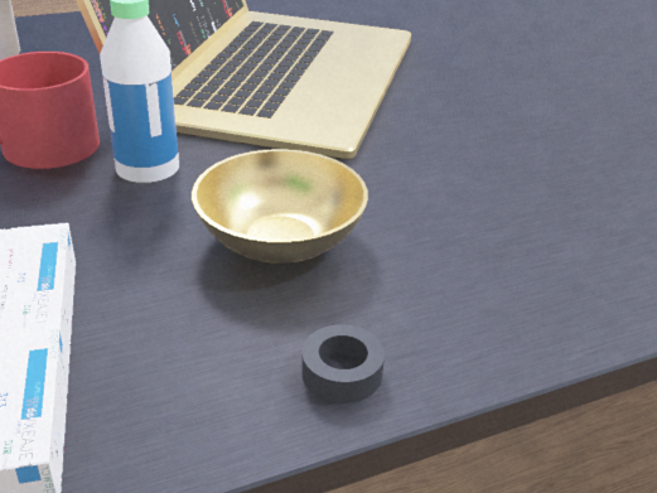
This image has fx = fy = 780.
**Estimate how far from the lens the laptop seen at 230,43 is. Measure in mm. Just the number.**
951

**How far away does the box seen at 17,380 sit from the point where this was shot (mm)? Just the number.**
452

**If I'm looking through this camera, how far away is the bottle seen at 139,92 (mm)? Just the number.**
654

**Of the point at 4,444 and the point at 598,39, which lies nearer to the camera?**
point at 4,444

**What's the distance from my viewpoint to the point at 303,272 (mm)? Just the number.**
603

**Tell me if the point at 328,371 is nearer to the camera than 1000 mm.**
Yes.

